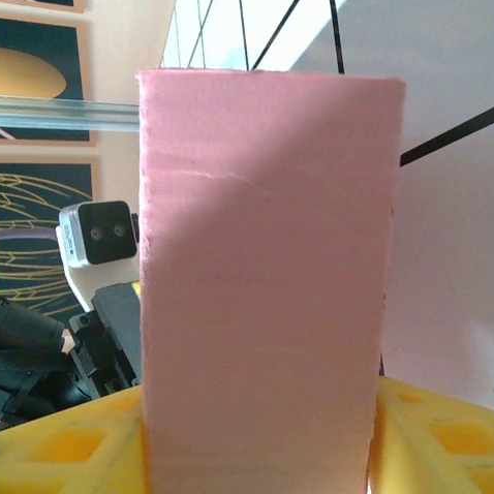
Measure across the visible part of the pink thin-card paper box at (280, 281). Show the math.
Actual size ~ 4.1 cm
Edges: (141, 281), (384, 281)
Apparent size = 384 - 141 = 243 px
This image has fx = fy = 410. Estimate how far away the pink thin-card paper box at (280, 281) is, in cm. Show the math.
Depth = focal length * actual size / apparent size = 410 * 4.1 / 243 = 6.9 cm
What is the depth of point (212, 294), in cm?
6.9
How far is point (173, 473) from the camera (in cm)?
7.5
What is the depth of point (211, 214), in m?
0.066
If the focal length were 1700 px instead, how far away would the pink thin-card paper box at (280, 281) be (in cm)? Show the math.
Depth = focal length * actual size / apparent size = 1700 * 4.1 / 243 = 28.7 cm
